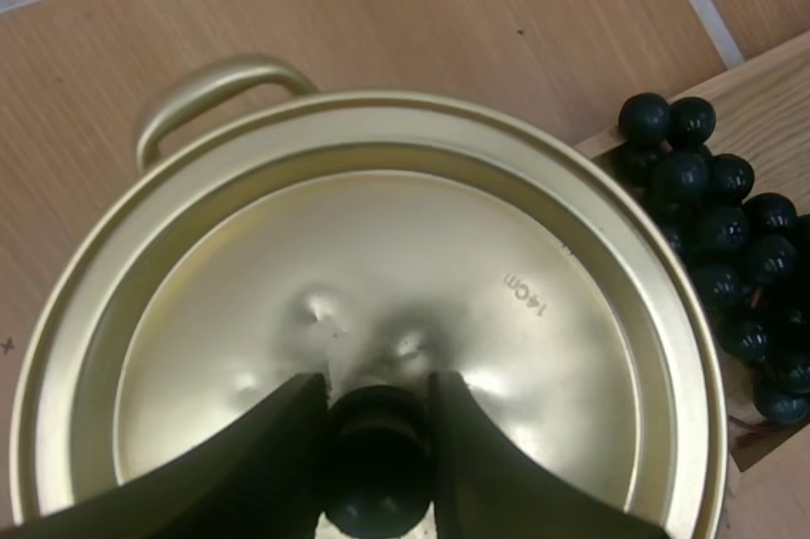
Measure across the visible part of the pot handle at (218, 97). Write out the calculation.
True size ≈ 4.1 cm
Endpoints: (137, 135), (289, 65)
Apparent size = sqrt((289 - 137)^2 + (135 - 65)^2) = 167 px
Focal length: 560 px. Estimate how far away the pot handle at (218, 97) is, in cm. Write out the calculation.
Distance from the camera = focal length * true size / apparent size = 560 * 4.1 / 167 = 13.7 cm
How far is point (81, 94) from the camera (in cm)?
21.4
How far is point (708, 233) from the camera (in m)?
0.21
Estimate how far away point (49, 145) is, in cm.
20.9
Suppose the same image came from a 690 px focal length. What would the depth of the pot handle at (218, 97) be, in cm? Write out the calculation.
Distance from the camera = focal length * true size / apparent size = 690 * 4.1 / 167 = 16.9 cm
